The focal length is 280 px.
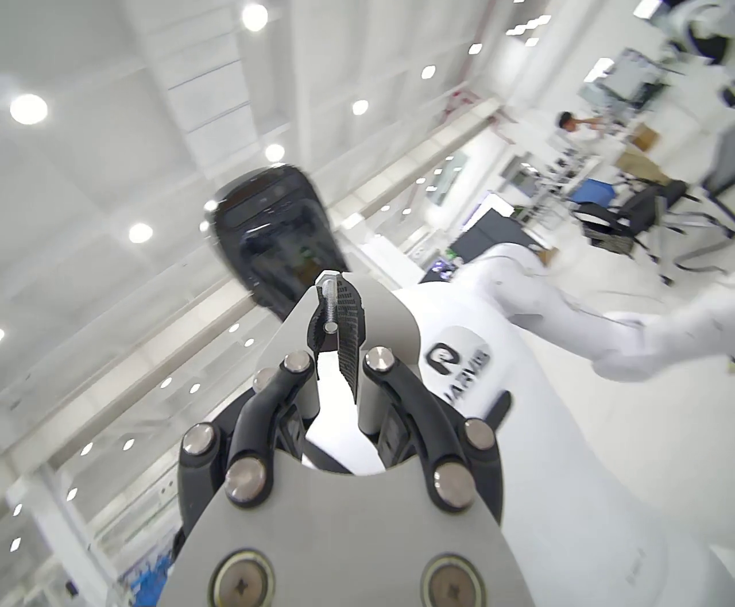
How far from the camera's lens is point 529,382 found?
280mm

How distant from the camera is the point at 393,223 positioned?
6322 mm

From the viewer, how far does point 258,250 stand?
0.33 metres

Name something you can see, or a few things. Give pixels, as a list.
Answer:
- small threaded bolt (329, 305)

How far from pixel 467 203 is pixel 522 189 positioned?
3.747 ft

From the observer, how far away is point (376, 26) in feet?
10.42

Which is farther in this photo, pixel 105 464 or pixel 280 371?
pixel 105 464

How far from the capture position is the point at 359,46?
3.23m

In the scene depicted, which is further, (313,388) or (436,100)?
(436,100)

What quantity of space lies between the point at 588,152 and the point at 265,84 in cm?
412.9

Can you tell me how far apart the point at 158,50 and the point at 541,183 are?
17.538ft

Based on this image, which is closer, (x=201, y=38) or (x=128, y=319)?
(x=201, y=38)

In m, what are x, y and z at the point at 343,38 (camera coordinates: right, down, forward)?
(-0.105, -2.976, 3.036)

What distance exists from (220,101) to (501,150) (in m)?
5.11

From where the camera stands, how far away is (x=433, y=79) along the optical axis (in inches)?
175.82

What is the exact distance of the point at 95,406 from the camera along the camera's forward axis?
11.416 ft

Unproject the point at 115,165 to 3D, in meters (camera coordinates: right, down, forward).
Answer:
(-2.258, -1.243, 2.525)

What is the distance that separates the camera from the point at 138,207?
2915 mm
